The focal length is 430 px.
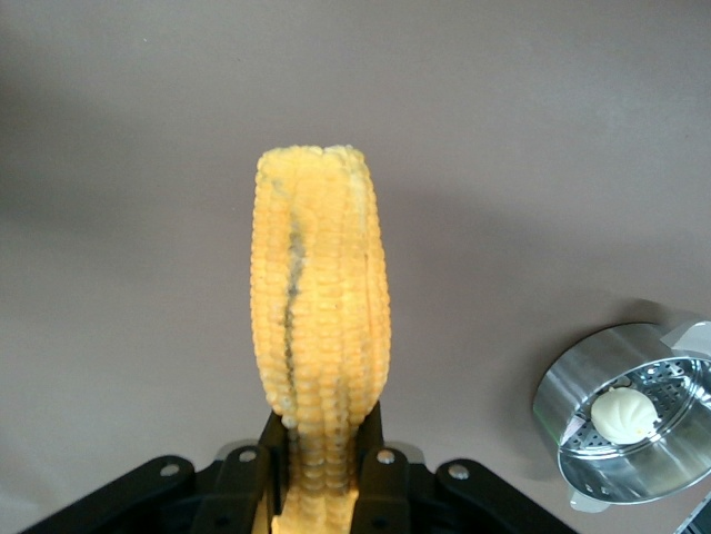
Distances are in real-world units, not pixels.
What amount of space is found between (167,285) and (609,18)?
0.54 metres

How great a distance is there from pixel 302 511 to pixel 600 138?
0.48 m

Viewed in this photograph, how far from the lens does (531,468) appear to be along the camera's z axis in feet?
2.13

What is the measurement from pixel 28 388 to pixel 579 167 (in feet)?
2.35

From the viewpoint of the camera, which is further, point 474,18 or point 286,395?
point 474,18

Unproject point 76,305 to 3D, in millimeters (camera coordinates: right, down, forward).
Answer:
(-330, 43, 498)

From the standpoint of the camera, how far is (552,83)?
0.43 m

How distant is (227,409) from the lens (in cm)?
57.0

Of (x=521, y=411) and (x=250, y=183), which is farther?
(x=521, y=411)

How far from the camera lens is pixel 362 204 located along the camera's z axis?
0.13 m

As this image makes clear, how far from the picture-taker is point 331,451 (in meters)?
0.13

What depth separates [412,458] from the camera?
2.037ft

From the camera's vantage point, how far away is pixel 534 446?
24.87 inches

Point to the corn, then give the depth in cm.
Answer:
[320, 323], 12.6 cm

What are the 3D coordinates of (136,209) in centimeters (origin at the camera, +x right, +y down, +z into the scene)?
(-23.8, -6.3, 45.8)

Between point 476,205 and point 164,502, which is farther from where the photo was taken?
point 476,205

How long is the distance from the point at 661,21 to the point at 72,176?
0.61 m

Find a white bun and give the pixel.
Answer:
(626, 414)

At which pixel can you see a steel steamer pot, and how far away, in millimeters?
(589,363), 520 millimeters

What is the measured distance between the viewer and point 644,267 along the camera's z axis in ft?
1.72
